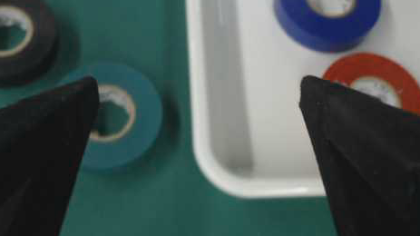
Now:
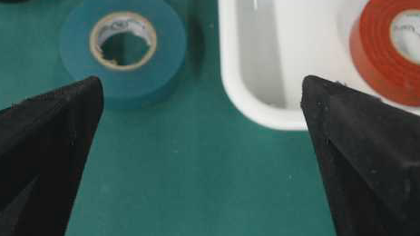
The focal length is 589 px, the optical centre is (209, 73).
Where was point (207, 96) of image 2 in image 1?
[182, 161]
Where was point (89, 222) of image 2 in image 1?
out of view
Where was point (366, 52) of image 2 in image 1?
hidden
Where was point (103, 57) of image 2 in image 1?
hidden
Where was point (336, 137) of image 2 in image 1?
on the gripper
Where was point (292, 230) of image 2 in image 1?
out of view
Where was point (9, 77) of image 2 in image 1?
hidden
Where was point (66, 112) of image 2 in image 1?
on the gripper
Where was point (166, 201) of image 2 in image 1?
out of view
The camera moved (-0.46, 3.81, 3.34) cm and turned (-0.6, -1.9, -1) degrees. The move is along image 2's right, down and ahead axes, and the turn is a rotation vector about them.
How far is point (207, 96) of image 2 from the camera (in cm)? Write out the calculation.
Match in image 1: (182, 161)
Lens distortion: small
Corrected for the turn = (182, 161) rotated by (0.6, 1.9, 1) degrees = (200, 154)
Parallax in y = 154 - 96 = 58 px
Pixels from centre = 154 - 73 = 81 px
Depth = (focal length * move down - pixels from centre * move ahead) / parallax = (589 * 3.81 - 81 * 3.34) / 58 = (2244.09 - 270.54) / 58 = 1973.55 / 58 = 34.0 cm
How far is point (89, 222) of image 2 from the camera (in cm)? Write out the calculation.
Match in image 1: out of view, so can't triangulate
Estimated depth ≈ 30.0 cm
